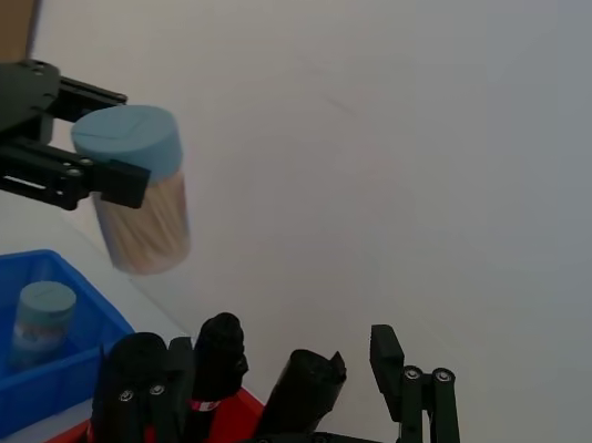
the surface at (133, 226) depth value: 0.211 meters
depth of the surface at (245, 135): 0.507 meters
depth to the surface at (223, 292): 0.547 meters
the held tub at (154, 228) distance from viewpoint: 0.216 meters
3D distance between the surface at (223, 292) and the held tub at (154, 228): 0.342 meters
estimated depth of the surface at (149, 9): 0.566 meters
